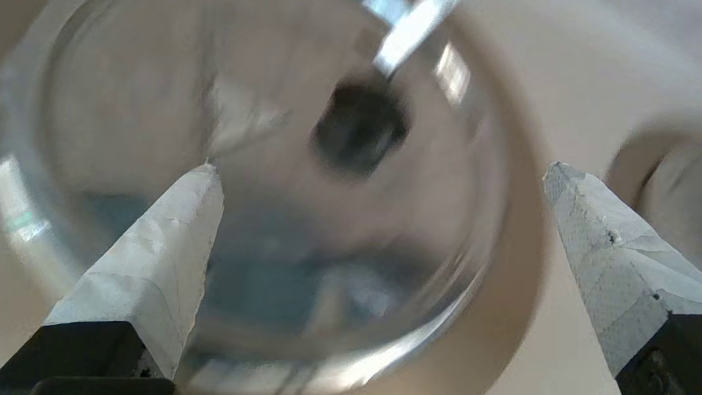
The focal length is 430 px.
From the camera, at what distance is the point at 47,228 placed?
0.160 metres

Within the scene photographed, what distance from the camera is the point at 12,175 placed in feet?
0.534

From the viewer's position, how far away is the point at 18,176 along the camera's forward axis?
163 mm

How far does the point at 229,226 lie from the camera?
0.195 meters

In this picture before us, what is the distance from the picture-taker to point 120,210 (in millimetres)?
175

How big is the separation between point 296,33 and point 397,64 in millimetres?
67

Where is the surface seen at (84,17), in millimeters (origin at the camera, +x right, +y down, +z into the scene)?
(-126, -85, 199)

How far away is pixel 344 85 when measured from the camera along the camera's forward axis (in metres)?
0.243

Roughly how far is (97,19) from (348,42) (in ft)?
0.435

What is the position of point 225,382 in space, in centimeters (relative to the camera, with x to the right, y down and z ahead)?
(-4.9, 7.3, 16.5)

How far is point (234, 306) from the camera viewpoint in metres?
0.180

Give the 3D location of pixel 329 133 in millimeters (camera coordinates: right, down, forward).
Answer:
(-12, -34, 230)

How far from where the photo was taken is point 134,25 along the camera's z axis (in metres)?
0.208

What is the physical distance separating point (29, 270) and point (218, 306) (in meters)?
0.069

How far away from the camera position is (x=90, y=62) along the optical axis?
0.636ft

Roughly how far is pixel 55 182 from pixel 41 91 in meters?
0.043
